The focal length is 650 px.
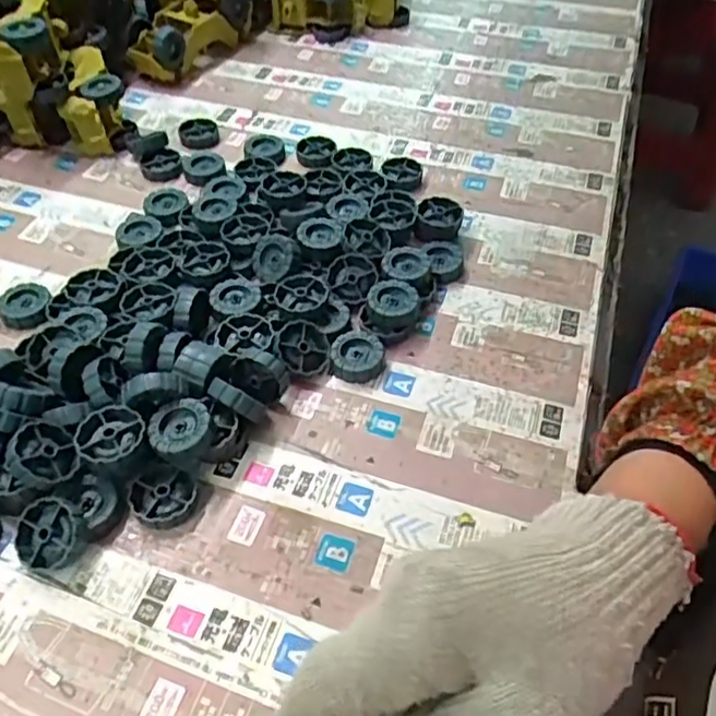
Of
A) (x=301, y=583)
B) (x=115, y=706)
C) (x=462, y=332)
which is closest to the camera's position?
(x=115, y=706)

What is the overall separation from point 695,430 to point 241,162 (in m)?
0.463

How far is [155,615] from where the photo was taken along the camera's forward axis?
356 millimetres

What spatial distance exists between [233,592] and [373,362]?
0.576 ft

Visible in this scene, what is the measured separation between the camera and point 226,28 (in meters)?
0.739

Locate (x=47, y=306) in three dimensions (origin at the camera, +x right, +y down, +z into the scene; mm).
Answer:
(-233, -39, 491)

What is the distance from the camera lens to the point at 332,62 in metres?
0.725

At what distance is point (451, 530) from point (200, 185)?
38.9 centimetres

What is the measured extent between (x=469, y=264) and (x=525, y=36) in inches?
11.88

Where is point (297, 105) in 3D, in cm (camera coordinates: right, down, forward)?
(-6.3, -26.3, 68.0)

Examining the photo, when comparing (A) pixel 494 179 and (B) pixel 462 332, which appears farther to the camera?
(A) pixel 494 179

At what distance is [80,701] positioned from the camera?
329 mm

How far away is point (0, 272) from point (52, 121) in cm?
18.5

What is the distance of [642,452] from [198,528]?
0.821 ft

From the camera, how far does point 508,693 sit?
0.724 ft

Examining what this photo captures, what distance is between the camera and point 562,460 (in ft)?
1.374

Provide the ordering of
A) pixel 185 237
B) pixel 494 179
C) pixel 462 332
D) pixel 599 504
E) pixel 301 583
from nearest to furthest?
pixel 599 504, pixel 301 583, pixel 462 332, pixel 185 237, pixel 494 179

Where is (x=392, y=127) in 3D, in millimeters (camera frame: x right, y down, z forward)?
(34, -228, 647)

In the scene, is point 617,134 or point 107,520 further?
point 617,134

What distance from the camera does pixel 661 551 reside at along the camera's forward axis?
25.0 centimetres

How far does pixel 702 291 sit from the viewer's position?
134.5 centimetres

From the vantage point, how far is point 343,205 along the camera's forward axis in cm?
56.5

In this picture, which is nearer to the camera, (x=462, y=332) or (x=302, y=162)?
(x=462, y=332)
